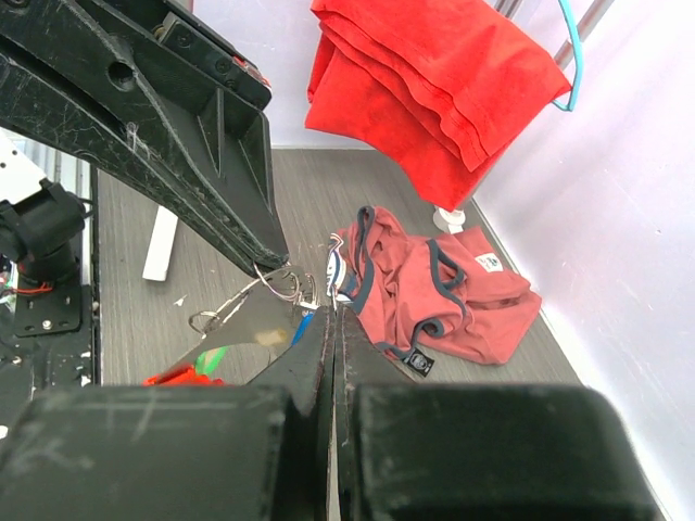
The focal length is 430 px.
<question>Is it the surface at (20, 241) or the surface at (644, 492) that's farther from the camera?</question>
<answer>surface at (20, 241)</answer>
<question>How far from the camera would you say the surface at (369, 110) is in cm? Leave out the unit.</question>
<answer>63.8</answer>
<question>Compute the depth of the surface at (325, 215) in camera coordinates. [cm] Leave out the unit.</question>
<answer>76.4</answer>
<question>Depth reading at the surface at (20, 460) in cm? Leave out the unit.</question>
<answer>3.1</answer>
